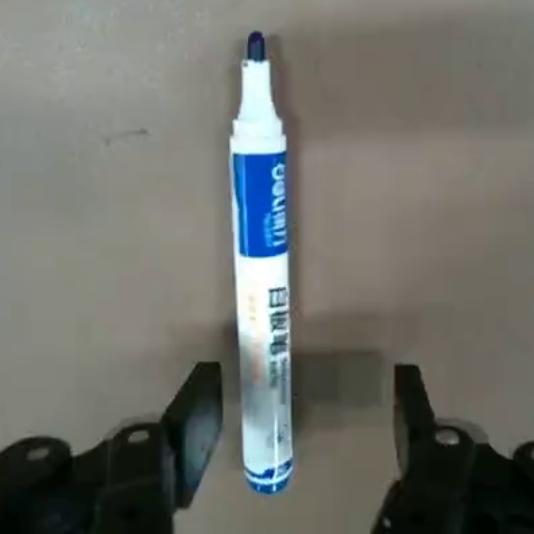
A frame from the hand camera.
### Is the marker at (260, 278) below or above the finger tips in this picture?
above

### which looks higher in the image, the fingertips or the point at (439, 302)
the point at (439, 302)

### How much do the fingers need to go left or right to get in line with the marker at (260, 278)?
left 12 millimeters

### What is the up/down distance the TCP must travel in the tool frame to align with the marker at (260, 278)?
up 36 millimeters

